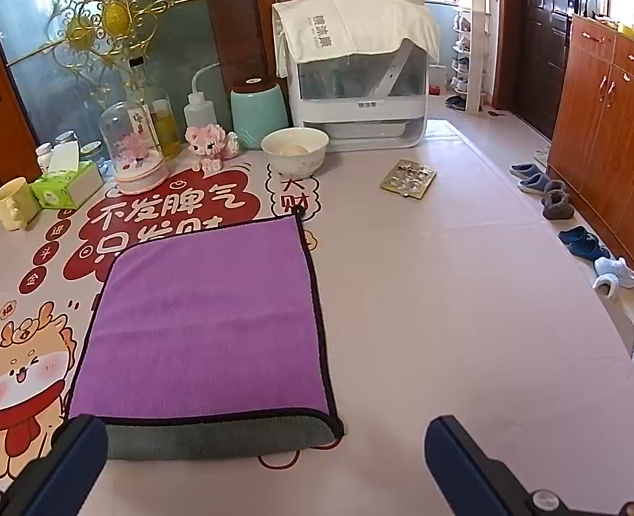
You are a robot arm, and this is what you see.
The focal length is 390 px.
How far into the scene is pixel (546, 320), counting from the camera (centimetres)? 41.9 cm
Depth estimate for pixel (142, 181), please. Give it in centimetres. 66.0 cm
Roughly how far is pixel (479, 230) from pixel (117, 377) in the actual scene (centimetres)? 53.2 cm
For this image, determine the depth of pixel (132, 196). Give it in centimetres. 67.2 cm
